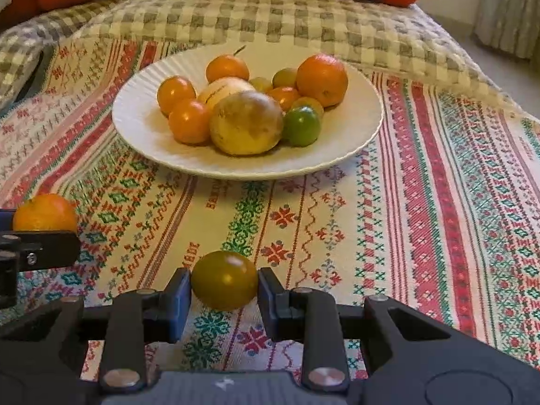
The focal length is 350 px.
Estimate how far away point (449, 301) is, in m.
0.172
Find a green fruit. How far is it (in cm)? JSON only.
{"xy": [302, 125], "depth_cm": 23.4}
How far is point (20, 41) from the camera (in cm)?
37.2
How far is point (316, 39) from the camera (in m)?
0.352
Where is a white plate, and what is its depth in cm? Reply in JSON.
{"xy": [349, 125], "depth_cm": 24.4}
